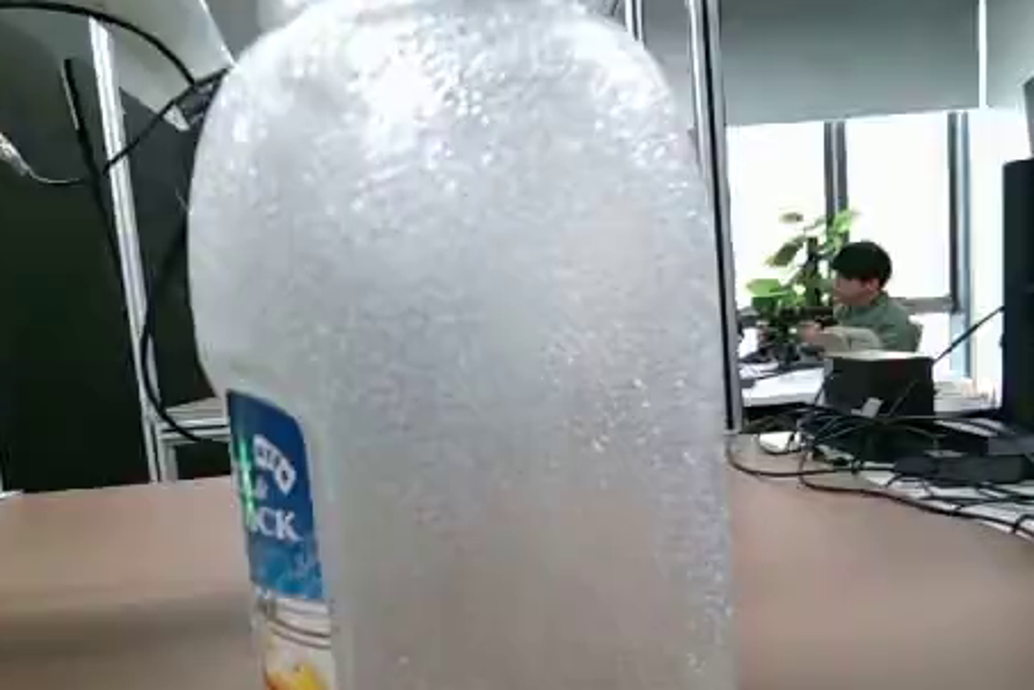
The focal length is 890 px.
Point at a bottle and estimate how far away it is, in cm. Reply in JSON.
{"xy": [480, 478], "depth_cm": 11.6}
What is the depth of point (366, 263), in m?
0.110
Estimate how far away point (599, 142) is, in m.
0.120
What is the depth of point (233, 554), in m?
0.808
